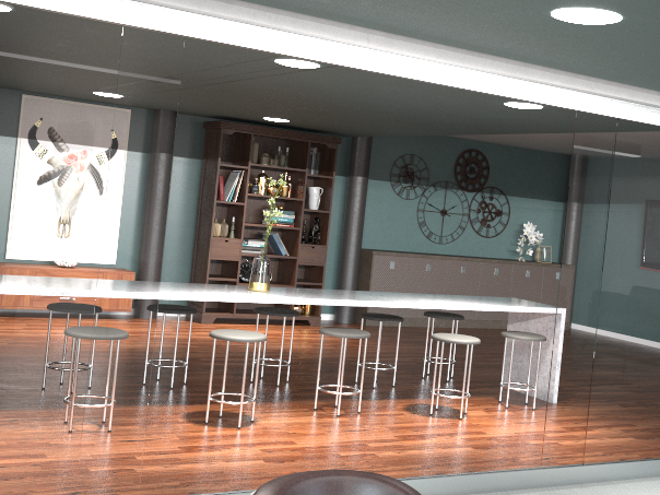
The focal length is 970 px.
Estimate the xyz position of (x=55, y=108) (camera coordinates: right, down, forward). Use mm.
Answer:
(-978, -498, 3551)

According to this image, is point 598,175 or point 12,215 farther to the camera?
point 598,175

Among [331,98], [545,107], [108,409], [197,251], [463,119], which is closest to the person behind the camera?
[108,409]

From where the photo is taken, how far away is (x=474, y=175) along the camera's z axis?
38.1ft

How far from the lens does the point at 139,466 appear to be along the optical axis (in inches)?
151

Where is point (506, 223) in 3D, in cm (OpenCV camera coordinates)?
(219, -30, 1190)

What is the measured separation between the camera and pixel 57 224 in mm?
3594

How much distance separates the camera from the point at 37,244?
3569mm

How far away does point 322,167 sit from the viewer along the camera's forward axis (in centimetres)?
1036

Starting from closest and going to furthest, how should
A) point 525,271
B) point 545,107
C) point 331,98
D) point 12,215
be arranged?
point 12,215 → point 545,107 → point 331,98 → point 525,271

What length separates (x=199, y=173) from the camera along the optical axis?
32.8ft

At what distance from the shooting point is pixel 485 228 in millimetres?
11758

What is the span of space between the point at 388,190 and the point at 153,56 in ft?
24.5

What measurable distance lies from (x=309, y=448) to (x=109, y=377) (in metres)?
1.70

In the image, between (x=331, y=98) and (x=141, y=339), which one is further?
(x=331, y=98)

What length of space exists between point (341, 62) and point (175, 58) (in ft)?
2.32

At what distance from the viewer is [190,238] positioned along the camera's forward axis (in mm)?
10011

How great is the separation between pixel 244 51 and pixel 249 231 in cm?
526

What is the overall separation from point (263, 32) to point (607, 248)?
84.3 inches

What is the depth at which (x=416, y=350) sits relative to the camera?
29.9 ft

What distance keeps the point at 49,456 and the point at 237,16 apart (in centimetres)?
177

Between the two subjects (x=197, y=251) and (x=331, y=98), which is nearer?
(x=331, y=98)

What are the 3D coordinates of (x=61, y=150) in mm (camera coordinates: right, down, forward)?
(-960, -352, 3576)
